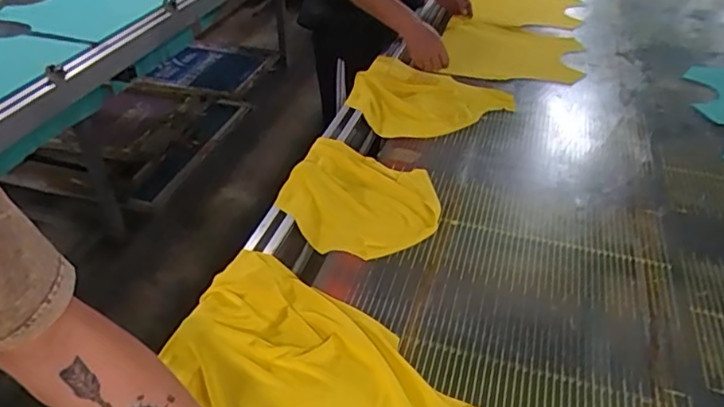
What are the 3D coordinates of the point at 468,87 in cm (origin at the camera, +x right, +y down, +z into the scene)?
(28.1, -30.9, 148.4)

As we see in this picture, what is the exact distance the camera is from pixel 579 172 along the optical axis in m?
1.167

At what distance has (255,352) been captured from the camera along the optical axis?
765 mm

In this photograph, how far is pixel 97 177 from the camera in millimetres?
2006

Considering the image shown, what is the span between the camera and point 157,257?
211.4 cm

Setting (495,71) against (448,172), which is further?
(495,71)

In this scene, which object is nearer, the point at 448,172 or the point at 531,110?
the point at 448,172

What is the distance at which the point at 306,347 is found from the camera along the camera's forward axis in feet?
2.566

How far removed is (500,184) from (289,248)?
0.443 m

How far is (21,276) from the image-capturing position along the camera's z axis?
0.390 m

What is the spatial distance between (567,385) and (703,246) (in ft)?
1.611

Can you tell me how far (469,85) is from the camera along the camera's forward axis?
149.1cm

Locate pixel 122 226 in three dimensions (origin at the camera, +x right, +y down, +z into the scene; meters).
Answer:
(-0.895, 0.088, 2.096)

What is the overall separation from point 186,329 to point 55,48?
137.2cm

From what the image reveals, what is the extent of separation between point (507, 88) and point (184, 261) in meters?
1.364

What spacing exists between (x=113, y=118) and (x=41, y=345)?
5.494 ft

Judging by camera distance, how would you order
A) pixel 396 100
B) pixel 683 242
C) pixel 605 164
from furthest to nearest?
pixel 396 100
pixel 605 164
pixel 683 242

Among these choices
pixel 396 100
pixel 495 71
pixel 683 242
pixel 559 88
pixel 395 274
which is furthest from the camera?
pixel 495 71

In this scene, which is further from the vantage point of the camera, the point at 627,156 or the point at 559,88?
the point at 559,88

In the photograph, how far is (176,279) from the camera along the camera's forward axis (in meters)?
2.109

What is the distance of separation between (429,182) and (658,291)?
1.421 feet

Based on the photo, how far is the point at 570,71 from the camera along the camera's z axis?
177.5 centimetres

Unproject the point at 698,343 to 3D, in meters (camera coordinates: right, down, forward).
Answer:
(0.480, 0.201, 0.800)
